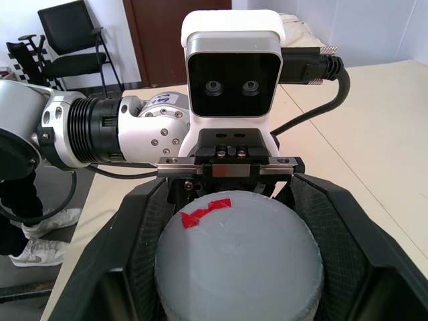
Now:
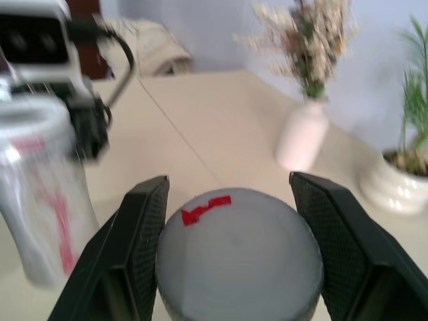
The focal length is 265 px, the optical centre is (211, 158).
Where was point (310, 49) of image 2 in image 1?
out of view
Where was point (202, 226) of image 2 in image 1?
moved
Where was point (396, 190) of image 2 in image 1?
out of view
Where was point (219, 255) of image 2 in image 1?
moved
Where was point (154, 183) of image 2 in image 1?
on the gripper
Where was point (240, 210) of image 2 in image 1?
moved
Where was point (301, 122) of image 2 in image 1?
out of view
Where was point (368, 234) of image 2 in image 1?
on the gripper
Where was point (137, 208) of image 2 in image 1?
on the gripper
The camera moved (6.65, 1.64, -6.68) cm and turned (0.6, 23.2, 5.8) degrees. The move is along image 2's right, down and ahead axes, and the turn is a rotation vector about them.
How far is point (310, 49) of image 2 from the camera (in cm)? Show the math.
Match in image 1: out of view, so can't triangulate
Depth ~ 36.1 cm
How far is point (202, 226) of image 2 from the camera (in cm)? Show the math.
Match in image 1: it moved, so can't triangulate
Depth ~ 7.9 cm
